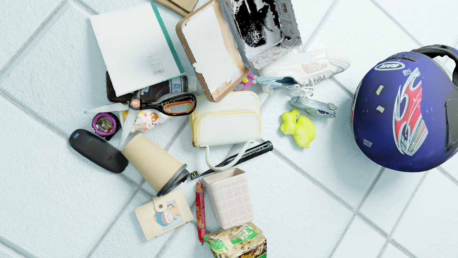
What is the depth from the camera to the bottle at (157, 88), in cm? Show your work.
Edges: (106, 85), (196, 90)
True size across the line of sight ≈ 20.3 cm
Size in pixels = sqrt((196 - 106)^2 + (90 - 85)^2) = 90 px
Focal length ≈ 330 px
Distance from the camera = focal length * true size / size in pixels = 330 * 20.3 / 90 = 74.4 cm
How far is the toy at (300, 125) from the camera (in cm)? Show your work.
Edges: (282, 114), (313, 140)
True size across the line of sight ≈ 10.1 cm
Size in pixels = sqrt((313 - 282)^2 + (140 - 114)^2) = 40 px
Distance from the camera = focal length * true size / size in pixels = 330 * 10.1 / 40 = 83.3 cm
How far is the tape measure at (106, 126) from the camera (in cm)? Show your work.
Edges: (95, 115), (115, 133)
True size across the line of sight ≈ 5.9 cm
Size in pixels = sqrt((115 - 95)^2 + (133 - 115)^2) = 27 px
Distance from the camera = focal length * true size / size in pixels = 330 * 5.9 / 27 = 72.1 cm
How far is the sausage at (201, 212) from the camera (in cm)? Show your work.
Edges: (199, 180), (202, 244)
True size across the line of sight ≈ 15.2 cm
Size in pixels = sqrt((202 - 199)^2 + (244 - 180)^2) = 64 px
Distance from the camera = focal length * true size / size in pixels = 330 * 15.2 / 64 = 78.4 cm
